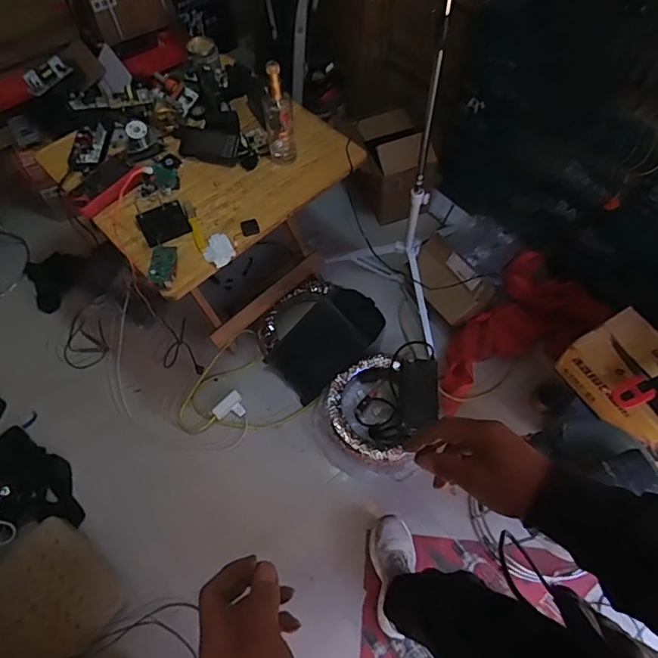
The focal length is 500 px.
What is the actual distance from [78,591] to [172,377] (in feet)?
2.031

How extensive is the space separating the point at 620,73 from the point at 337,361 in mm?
1058

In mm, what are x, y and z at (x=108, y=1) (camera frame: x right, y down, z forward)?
(-777, -1152, 1755)

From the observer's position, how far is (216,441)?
4.933 ft

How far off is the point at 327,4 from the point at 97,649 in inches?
80.42

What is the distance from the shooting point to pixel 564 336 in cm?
161.0

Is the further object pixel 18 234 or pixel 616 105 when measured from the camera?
pixel 18 234

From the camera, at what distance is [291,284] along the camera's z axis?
1.701 meters

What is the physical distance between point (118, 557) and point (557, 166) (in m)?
1.688

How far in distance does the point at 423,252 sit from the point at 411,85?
682 millimetres

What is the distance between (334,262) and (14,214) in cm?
118.0

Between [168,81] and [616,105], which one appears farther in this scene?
[168,81]

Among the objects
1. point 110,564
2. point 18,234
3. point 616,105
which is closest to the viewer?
point 616,105

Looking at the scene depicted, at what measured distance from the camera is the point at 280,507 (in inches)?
56.52

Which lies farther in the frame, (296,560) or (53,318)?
(53,318)

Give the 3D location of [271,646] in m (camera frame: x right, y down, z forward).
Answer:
(-0.045, 0.248, 0.389)

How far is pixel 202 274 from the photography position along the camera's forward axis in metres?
1.144

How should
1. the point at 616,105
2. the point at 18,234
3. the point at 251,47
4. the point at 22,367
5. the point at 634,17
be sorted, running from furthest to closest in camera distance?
the point at 251,47
the point at 18,234
the point at 22,367
the point at 616,105
the point at 634,17

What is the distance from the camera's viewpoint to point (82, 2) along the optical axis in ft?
6.092

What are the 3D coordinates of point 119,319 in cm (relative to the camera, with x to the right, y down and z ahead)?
(-69.3, -3.1, 164.4)

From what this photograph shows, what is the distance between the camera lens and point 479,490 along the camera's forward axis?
466mm

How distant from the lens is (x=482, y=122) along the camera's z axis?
1.603 m

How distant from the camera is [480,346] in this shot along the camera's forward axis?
1616 mm
